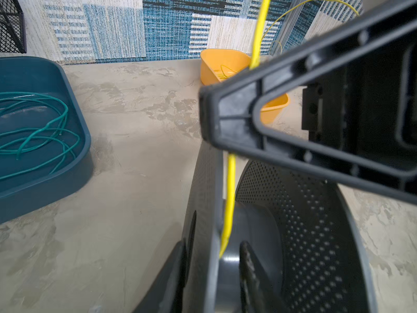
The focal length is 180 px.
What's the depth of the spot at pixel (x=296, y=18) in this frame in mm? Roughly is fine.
664 mm
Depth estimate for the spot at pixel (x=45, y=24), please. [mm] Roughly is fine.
372 mm
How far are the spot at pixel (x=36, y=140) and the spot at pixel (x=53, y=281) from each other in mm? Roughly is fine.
198 mm
